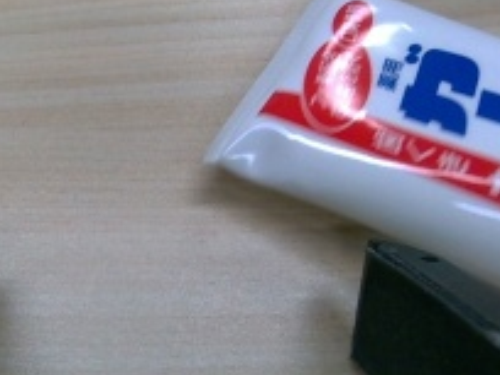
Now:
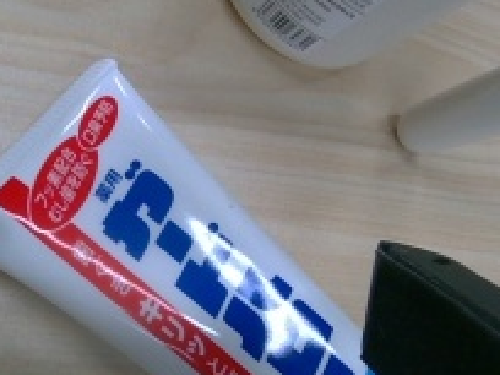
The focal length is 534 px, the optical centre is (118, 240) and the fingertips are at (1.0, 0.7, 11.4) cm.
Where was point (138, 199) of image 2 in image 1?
[433, 79]
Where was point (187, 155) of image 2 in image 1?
[472, 30]
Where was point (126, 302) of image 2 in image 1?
[468, 182]
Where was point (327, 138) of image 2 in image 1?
out of view
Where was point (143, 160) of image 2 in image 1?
[422, 42]
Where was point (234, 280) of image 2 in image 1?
out of view
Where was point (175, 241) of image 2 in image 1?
out of view
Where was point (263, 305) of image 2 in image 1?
out of view
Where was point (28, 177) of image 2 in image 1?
[294, 86]
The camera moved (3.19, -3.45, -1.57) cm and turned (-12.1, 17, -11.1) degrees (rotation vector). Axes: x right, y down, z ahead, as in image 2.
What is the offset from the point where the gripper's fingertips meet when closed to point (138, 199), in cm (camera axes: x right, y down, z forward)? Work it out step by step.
Same point in image 1: (433, 79)
Lens distortion: small
Corrected for the turn = (433, 79) rotated by (12.1, -17, 11.1) degrees = (294, 24)
Shift in y = 24 - 199 = -175 px
Pixels from centre = 24 - 240 = -216 px
Depth = (focal length * move down - pixels from centre * move ahead) / shift = (534 * (-3.45) - (-216) * (-1.57)) / (-175) = (-1842.3 - 339.12) / (-175) = -2181.42 / (-175) = 12.5 cm
Right of the camera = (x - centre x) * depth / focal length = (138 - 118) * 12.5 / 534 = 0.5 cm
Down from the camera = (y - centre y) * depth / focal length = (199 - 240) * 12.5 / 534 = -1.0 cm
Offset = (right, down, depth) - fingertips = (0.5, -1.0, 12.5) - (1.0, 0.7, 11.4) = (-0.5, -1.7, 1.1) cm
Between the fingers? no
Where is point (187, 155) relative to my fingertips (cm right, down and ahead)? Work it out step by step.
Same point in image 1: (472, 30)
Lens distortion: small
Corrected for the turn = (472, 30) rotated by (12.1, -17, 11.1) degrees = (338, -13)
Shift in y = -13 - 155 = -168 px
Pixels from centre = -13 - 240 = -253 px
Depth = (focal length * move down - pixels from centre * move ahead) / shift = (534 * (-3.45) - (-253) * (-1.57)) / (-168) = (-1842.3 - 397.21) / (-168) = -2239.51 / (-168) = 13.3 cm
Right of the camera = (x - centre x) * depth / focal length = (187 - 118) * 13.3 / 534 = 1.7 cm
Down from the camera = (y - centre y) * depth / focal length = (155 - 240) * 13.3 / 534 = -2.1 cm
Offset = (right, down, depth) - fingertips = (1.7, -2.1, 13.3) - (1.0, 0.7, 11.4) = (0.7, -2.8, 1.9) cm
Between the fingers? no
